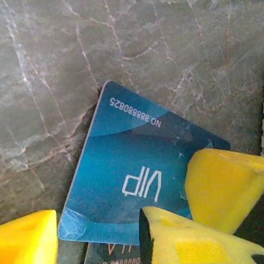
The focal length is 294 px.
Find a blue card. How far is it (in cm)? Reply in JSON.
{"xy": [125, 174], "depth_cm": 10.8}
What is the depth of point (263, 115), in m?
0.170
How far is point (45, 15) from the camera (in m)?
0.086
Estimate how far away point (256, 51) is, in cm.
15.8
